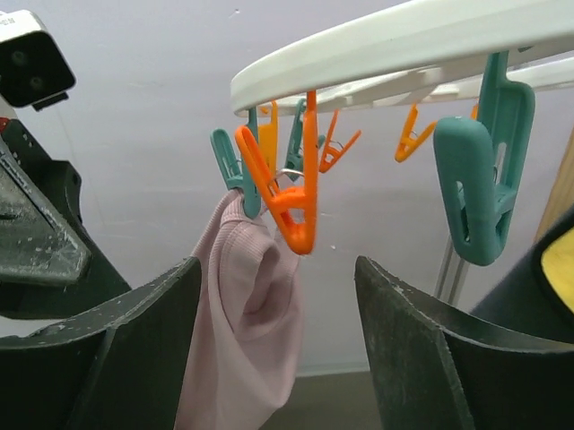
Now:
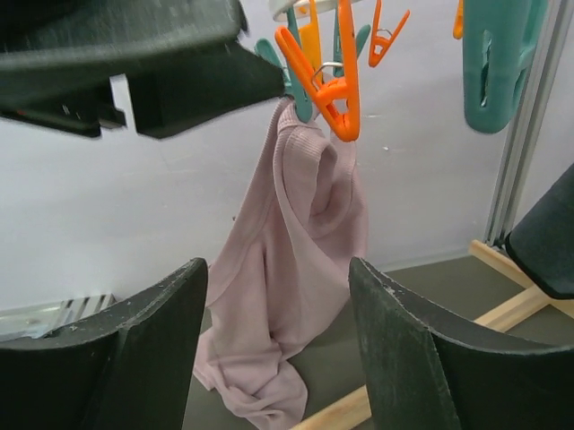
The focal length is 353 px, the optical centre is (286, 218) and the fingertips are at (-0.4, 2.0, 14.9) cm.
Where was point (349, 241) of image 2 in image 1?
[280, 349]
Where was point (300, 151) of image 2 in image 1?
[242, 248]
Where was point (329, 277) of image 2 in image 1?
[253, 390]
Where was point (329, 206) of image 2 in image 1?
[265, 306]
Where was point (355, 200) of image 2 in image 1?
[293, 305]
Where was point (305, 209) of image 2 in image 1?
[237, 309]
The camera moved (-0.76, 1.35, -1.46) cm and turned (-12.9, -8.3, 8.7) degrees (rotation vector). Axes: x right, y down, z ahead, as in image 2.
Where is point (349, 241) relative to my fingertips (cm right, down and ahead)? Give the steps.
In image 1: (280, 349)
Lens distortion: small, but the shift is too small to rely on once the turn is undone
Depth ≈ 33.6 cm
Right of the camera = (x - centre x) * depth / focal length = (349 - 286) * 33.6 / 353 = 6.0 cm
Down from the camera = (y - centre y) * depth / focal length = (241 - 218) * 33.6 / 353 = 2.2 cm
From the fingertips = (right, down, depth) - fingertips = (6.0, 2.2, 33.6) - (-0.4, 2.0, 14.9) = (6.4, 0.2, 18.7) cm
If I closed now, would that point be between the fingertips? no
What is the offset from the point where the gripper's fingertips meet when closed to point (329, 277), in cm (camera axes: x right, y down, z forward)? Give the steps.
In image 1: (253, 390)
Lens distortion: small, but the shift is too small to rely on once the turn is undone
Depth ≈ 31.7 cm
Right of the camera = (x - centre x) * depth / focal length = (329 - 286) * 31.7 / 353 = 3.9 cm
Down from the camera = (y - centre y) * depth / focal length = (277 - 218) * 31.7 / 353 = 5.3 cm
From the fingertips = (right, down, depth) - fingertips = (3.9, 5.3, 31.7) - (-0.4, 2.0, 14.9) = (4.3, 3.3, 16.8) cm
If I closed now, would that point be between the fingertips? no
